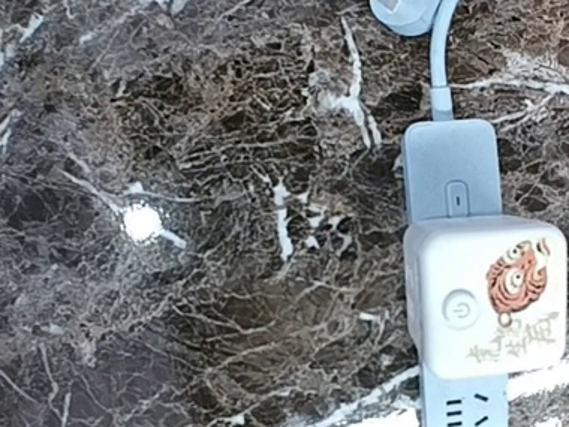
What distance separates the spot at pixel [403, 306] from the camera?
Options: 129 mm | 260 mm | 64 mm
260 mm
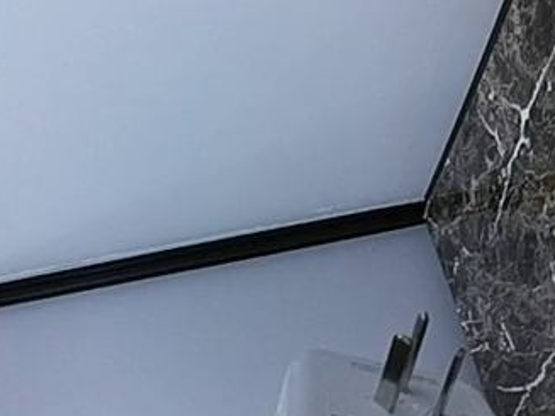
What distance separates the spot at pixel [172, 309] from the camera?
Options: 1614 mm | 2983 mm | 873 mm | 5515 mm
873 mm
